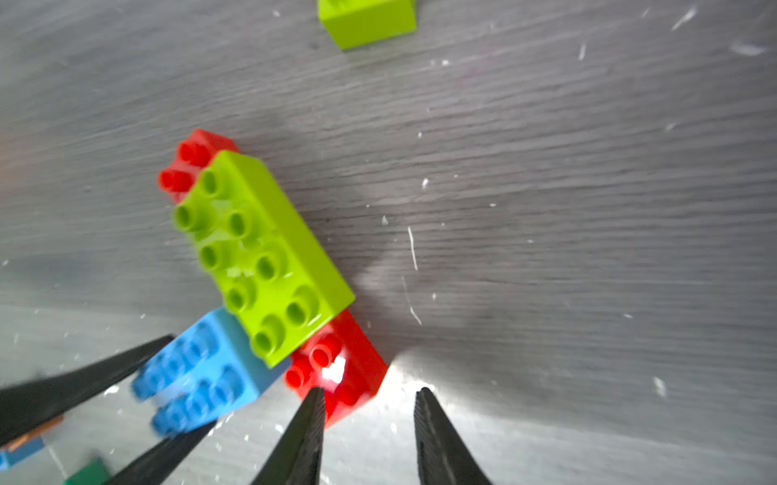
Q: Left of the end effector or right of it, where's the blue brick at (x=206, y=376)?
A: Left, no doubt.
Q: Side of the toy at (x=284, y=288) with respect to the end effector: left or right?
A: left
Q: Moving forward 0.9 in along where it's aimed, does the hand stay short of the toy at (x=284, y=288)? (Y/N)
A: N
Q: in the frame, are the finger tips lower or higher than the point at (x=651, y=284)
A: In the frame, the finger tips appear lower than the point at (x=651, y=284).
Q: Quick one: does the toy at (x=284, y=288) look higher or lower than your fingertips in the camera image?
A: In the camera image, the toy at (x=284, y=288) appears higher than the fingertips.
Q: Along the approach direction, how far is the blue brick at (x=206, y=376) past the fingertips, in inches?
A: Around 0.3 in forward.
